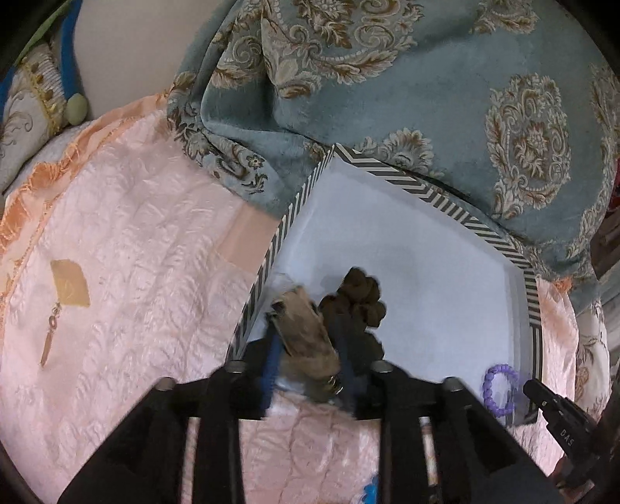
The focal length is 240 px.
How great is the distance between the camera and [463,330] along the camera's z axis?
0.198m

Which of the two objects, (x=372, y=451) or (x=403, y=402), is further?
(x=372, y=451)

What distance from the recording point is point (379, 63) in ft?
0.621

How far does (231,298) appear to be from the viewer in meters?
0.167

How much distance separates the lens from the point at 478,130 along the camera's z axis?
201 mm

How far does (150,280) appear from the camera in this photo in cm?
15.1

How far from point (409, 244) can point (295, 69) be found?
0.688ft

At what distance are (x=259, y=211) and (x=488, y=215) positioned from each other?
0.300 metres

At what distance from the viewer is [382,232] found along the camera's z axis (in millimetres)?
226

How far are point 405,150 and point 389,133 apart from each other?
0.085 ft

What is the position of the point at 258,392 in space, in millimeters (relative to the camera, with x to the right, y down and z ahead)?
(-18, 45, 71)

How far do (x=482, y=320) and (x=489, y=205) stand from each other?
15.4 cm

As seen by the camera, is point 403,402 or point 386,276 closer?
point 403,402

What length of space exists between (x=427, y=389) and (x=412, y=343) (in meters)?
0.125

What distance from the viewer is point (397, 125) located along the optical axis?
225 mm

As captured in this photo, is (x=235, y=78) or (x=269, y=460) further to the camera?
(x=235, y=78)

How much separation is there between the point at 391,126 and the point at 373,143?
3.1 cm

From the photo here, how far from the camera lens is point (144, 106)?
10.33 inches

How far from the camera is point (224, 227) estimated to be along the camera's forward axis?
0.195 m

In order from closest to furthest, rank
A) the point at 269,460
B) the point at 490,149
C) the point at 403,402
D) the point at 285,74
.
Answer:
the point at 403,402 → the point at 269,460 → the point at 285,74 → the point at 490,149

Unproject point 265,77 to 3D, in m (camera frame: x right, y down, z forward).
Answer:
(-0.049, -0.200, 0.201)

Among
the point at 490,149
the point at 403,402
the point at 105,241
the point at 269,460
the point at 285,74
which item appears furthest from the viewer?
the point at 490,149

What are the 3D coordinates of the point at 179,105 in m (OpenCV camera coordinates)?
(-0.153, -0.180, 0.204)
